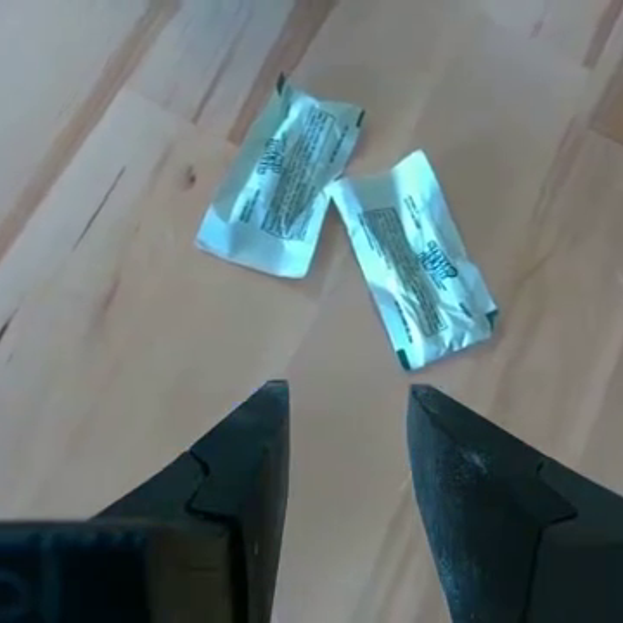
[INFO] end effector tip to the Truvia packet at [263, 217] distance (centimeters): 8.4
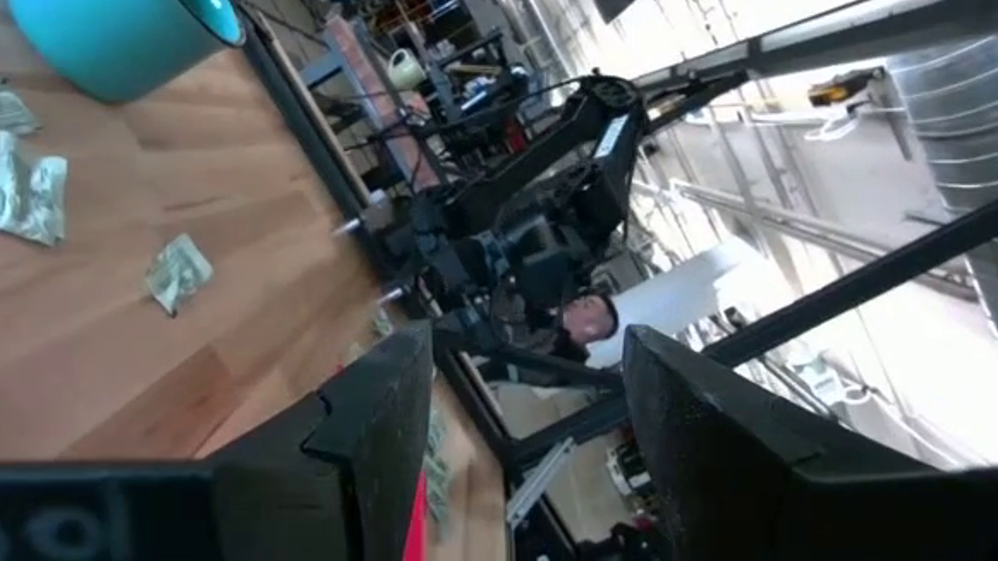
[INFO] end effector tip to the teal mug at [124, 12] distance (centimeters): 36.3
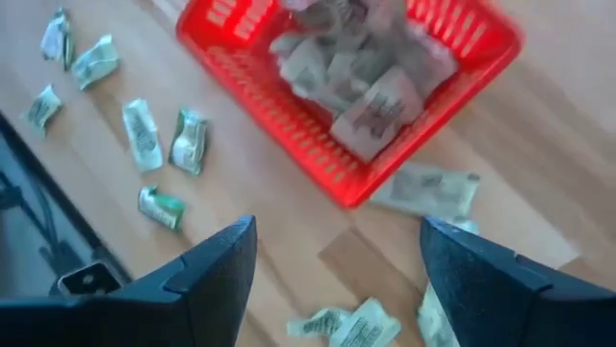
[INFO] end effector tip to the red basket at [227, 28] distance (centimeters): 16.6
